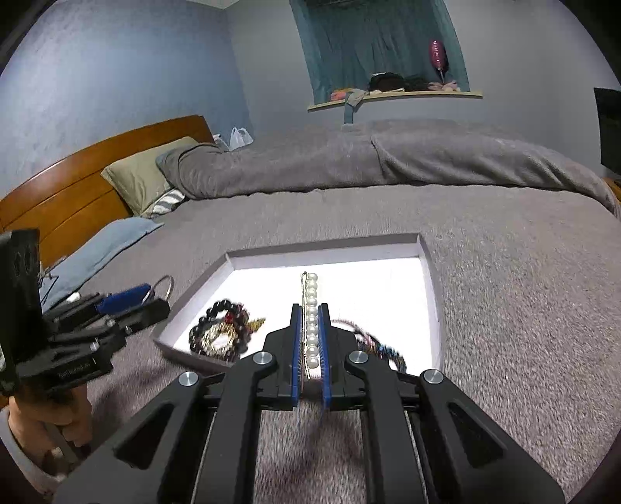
The pearl hair clip located at (x=311, y=322) is less than 50 mm from camera, true?
no
Tell me the distance between the camera and pixel (x=347, y=218). I need it in millimeters.
455 mm
How far does pixel (x=283, y=110) lie from the point of view of this shot? I need it in millimeters.
2053 mm
Give the 3D distance separating the pearl hair clip located at (x=311, y=322) and pixel (x=413, y=91). I need it in millimeters.
2230 mm
